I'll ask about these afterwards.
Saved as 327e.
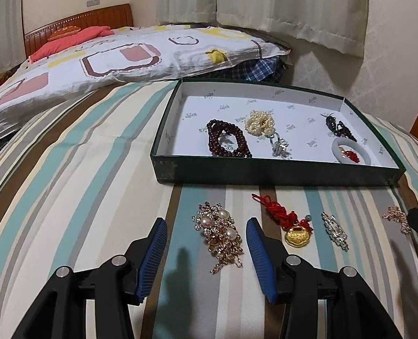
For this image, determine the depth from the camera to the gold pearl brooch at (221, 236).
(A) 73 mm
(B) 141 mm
B
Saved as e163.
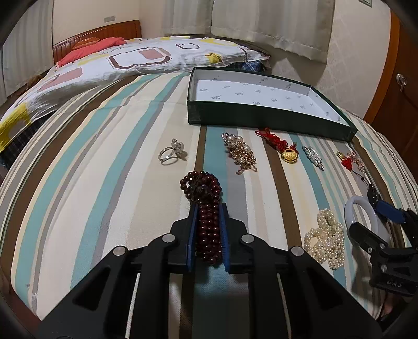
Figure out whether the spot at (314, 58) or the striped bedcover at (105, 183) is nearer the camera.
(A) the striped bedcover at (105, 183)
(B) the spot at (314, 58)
A
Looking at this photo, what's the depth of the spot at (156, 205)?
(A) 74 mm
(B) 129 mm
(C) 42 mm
B
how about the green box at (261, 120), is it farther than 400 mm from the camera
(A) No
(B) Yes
A
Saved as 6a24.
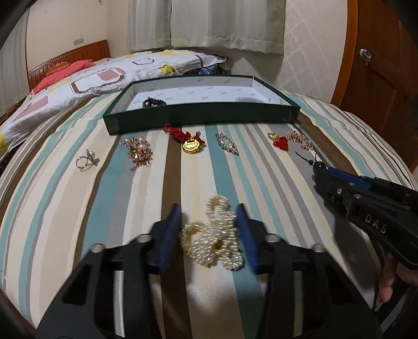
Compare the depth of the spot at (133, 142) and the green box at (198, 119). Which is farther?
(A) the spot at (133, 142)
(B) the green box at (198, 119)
B
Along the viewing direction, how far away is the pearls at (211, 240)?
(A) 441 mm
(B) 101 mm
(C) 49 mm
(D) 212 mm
B
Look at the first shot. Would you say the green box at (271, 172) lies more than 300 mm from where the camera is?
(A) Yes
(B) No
B
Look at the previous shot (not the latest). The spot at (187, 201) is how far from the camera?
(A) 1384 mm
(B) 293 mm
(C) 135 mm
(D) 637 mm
C
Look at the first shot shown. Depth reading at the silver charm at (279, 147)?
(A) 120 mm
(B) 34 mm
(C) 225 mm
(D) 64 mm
C
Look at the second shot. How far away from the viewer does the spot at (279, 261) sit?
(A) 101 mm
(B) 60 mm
B
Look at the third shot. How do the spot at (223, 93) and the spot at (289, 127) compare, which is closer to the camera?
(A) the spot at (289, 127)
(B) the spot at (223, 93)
A
